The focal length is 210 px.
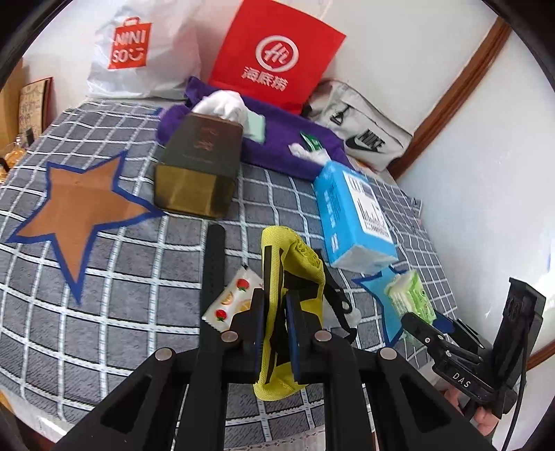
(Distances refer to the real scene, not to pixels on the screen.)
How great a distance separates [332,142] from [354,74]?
0.28m

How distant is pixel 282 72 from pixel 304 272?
0.43 meters

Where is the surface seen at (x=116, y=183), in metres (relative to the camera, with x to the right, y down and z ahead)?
(-0.178, -0.065, 0.187)

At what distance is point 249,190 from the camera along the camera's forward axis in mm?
272

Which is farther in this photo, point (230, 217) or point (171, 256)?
point (230, 217)

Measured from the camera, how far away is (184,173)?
0.17m

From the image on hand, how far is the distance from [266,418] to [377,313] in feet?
0.63

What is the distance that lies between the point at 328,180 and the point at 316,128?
0.785 feet

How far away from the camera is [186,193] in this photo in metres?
0.19

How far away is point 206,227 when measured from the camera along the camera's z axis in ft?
0.70

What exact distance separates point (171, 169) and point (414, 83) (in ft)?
2.54

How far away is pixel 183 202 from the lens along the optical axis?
19.7 cm

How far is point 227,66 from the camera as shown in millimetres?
323

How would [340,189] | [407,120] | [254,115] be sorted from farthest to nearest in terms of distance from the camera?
[407,120] > [254,115] > [340,189]

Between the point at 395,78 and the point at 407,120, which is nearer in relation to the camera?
the point at 395,78

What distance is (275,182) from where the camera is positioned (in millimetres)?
305

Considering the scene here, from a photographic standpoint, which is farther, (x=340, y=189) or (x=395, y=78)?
(x=395, y=78)

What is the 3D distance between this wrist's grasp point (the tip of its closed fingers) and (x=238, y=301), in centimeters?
5.3

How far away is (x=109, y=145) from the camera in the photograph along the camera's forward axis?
0.679 ft

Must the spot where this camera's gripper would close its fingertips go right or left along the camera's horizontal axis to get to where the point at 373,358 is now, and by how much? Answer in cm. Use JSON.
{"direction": "right", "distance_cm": 3.8}

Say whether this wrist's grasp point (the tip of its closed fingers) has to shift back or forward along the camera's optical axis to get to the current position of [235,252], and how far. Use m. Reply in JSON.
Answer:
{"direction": "forward", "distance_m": 0.082}

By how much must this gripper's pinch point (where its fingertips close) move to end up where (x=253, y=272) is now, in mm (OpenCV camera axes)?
(-19, -6, 61)

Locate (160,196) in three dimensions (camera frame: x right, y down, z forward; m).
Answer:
(-0.113, -0.044, 0.187)

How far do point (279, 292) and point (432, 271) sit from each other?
460 millimetres

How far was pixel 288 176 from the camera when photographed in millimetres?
328

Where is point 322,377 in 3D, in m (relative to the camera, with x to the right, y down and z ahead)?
(0.017, 0.050, 0.065)

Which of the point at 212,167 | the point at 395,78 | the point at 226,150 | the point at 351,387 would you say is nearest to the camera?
the point at 351,387
